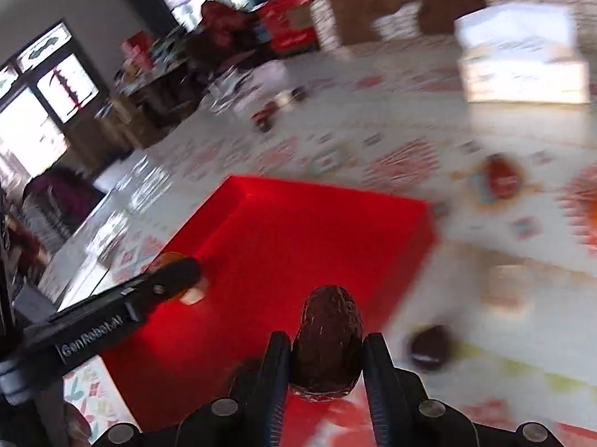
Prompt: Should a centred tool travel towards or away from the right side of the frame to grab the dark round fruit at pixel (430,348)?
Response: towards

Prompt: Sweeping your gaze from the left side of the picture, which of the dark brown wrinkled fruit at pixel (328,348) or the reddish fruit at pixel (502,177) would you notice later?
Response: the reddish fruit

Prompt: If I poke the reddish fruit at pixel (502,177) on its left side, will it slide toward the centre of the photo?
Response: no

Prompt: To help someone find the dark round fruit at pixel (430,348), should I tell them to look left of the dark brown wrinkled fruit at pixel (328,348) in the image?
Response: no

